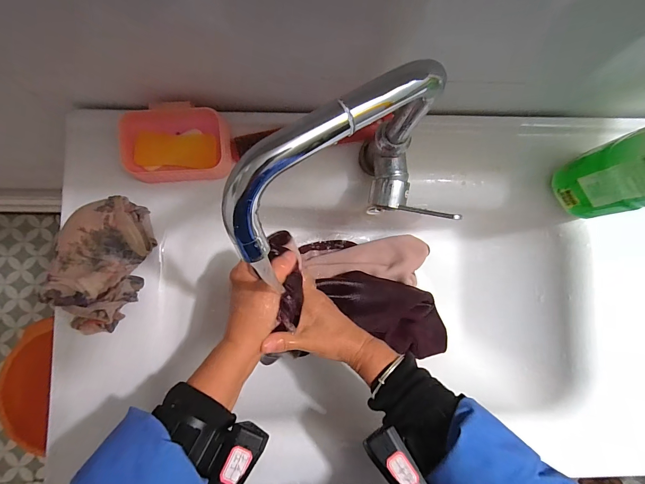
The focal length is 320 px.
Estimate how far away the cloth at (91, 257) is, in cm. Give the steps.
Edges: (124, 196), (79, 331)
Real size ≈ 16.0 cm
Size in pixels = √((124 − 79)² + (331 − 196)²) = 142 px
Depth = focal length × real size ÷ size in pixels = 320 × 16.0 ÷ 142 = 36.1 cm
